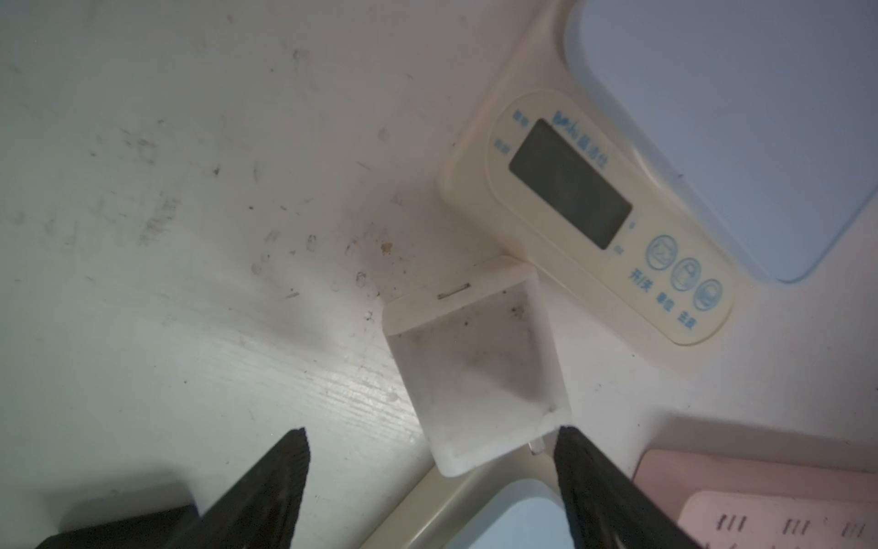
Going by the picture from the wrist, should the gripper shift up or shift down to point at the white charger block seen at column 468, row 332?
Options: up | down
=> up
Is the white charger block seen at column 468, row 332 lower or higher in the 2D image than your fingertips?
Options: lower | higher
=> higher
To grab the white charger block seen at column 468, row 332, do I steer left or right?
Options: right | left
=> right
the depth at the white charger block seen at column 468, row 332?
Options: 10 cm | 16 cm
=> 10 cm
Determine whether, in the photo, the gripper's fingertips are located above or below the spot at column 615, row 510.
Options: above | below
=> above
